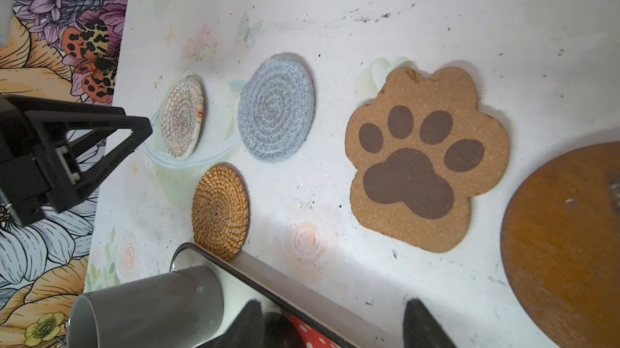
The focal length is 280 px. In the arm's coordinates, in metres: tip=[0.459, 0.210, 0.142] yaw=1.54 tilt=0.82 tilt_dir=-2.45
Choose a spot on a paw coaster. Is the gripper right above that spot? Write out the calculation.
Paw coaster: at (425, 158)
Spot straight below the gripper: (432, 251)
Error right in the image ≈ -0.002 m
Error up in the image ≈ 0.060 m
Image right, in the arm's axes = (cos(yaw), sin(yaw)) = (cos(1.54), sin(1.54)) = (0.031, 1.000)
Image up, in the arm's axes = (-sin(yaw), cos(yaw)) = (-1.000, 0.031)
Move = error right × image right + error up × image up = -0.002 × (0.031, 1.000) + 0.060 × (-1.000, 0.031) = (-0.060, 0.000) m
Goal = tip + move = (0.459, 0.210) + (-0.060, 0.000) = (0.399, 0.210) m
Distance to move = √((-0.060)² + 0.000²) = 0.060 m
Lined up (within 0.02 m)? 0.060 ≥ 0.02, so no
